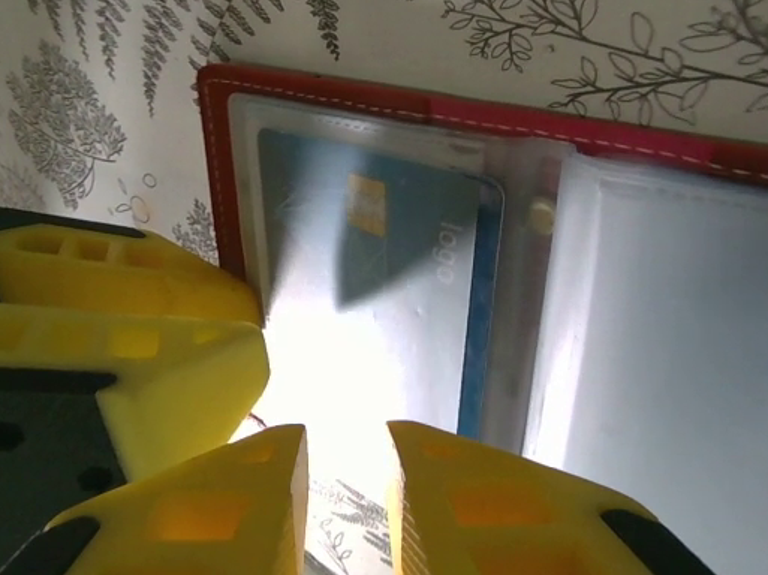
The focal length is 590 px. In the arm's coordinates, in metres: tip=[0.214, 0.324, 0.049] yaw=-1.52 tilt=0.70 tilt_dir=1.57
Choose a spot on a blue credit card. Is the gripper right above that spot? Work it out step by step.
Blue credit card: at (384, 241)
Where the gripper would land: (455, 350)
Offset right in the picture ≈ -0.018 m
Offset up in the picture ≈ 0.019 m
Picture right, in the arm's axes = (cos(yaw), sin(yaw)) = (cos(-1.52), sin(-1.52)) = (0.051, -0.999)
Picture up, in the arm's axes = (-sin(yaw), cos(yaw)) = (0.999, 0.051)
Move = offset right × picture right + offset up × picture up = -0.018 × (0.051, -0.999) + 0.019 × (0.999, 0.051) = (0.018, 0.019) m
Goal = tip + move = (0.214, 0.324) + (0.018, 0.019) = (0.232, 0.343) m
Distance to move = √(0.018² + 0.019²) = 0.026 m
Lined up (within 0.02 m)? 0.026 ≥ 0.02, so no
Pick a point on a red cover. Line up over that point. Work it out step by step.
Red cover: at (743, 160)
Where the gripper would land: (455, 350)
Offset right in the picture ≈ 0.039 m
Offset up in the picture ≈ 0.046 m
Picture right, in the arm's axes = (cos(yaw), sin(yaw)) = (cos(-1.52), sin(-1.52)) = (0.051, -0.999)
Picture up, in the arm's axes = (-sin(yaw), cos(yaw)) = (0.999, 0.051)
Move = offset right × picture right + offset up × picture up = 0.039 × (0.051, -0.999) + 0.046 × (0.999, 0.051) = (0.048, -0.037) m
Goal = tip + move = (0.214, 0.324) + (0.048, -0.037) = (0.262, 0.287) m
Distance to move = √(0.048² + (-0.037)²) = 0.061 m
Lined up to begin with (within 0.02 m)? 0.061 ≥ 0.02, so no
